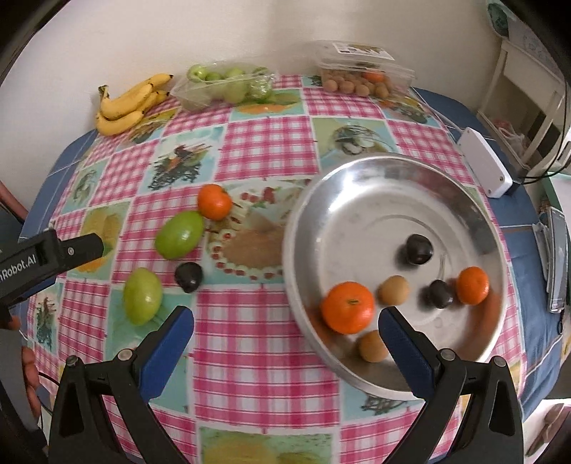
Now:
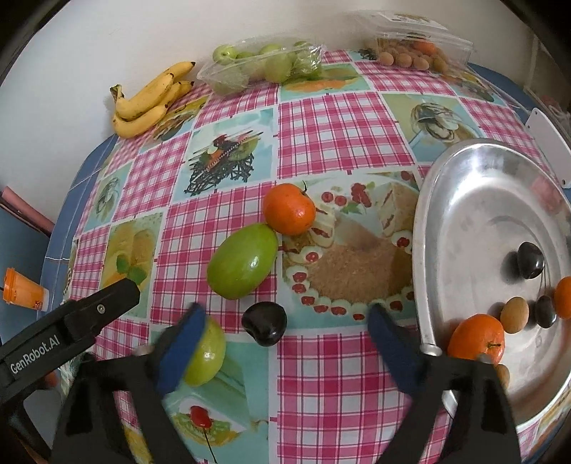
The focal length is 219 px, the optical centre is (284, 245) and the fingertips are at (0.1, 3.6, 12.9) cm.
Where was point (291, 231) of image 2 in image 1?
[212, 217]
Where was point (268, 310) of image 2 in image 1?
[190, 267]
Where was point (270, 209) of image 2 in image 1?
[199, 201]
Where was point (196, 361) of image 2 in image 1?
[139, 301]
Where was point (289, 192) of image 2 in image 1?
[212, 190]
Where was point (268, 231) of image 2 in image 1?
[197, 216]
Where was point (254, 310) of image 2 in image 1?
[182, 267]
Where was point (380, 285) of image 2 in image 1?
[272, 257]
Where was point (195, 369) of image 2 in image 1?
[137, 308]
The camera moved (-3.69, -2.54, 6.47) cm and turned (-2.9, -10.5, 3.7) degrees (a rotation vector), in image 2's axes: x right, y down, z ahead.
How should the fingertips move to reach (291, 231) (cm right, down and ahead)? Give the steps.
Same point in image 1: (212, 217)
Lens distortion: too large to triangulate
Estimated depth ≈ 14.0 cm
Right of the camera = (x - centre x) * depth / focal length = (291 - 284) * 14.0 / 219 = 0.4 cm
Down from the camera = (y - centre y) * depth / focal length = (231 - 245) * 14.0 / 219 = -0.9 cm
From the fingertips = (right, down, depth) - fingertips = (0.4, -0.9, 14.0) - (0.1, 3.6, 12.9) = (0.3, -4.5, 1.1) cm
Is that point where the fingertips would close? no
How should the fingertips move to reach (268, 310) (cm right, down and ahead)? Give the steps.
Same point in image 1: (190, 267)
Lens distortion: small
With the camera's turn undone = (190, 267) rotated by (2.9, 10.5, -3.7) degrees = (236, 259)
Disparity in y = 259 - 310 = -51 px
Pixels from centre = 259 - 245 = 14 px
Depth = (focal length * move down - pixels from centre * move ahead) / disparity = (219 * (-2.54) - 14 * 6.47) / (-51) = (-556.26 - 90.58) / (-51) = -646.84 / (-51) = 12.7 cm
Right of the camera = (x - centre x) * depth / focal length = (268 - 284) * 12.7 / 219 = -0.9 cm
Down from the camera = (y - centre y) * depth / focal length = (310 - 245) * 12.7 / 219 = 3.8 cm
From the fingertips = (right, down, depth) - fingertips = (-0.9, 3.8, 12.7) - (0.1, 3.6, 12.9) = (-1.0, 0.2, -0.2) cm
Is that point where the fingertips would close? yes
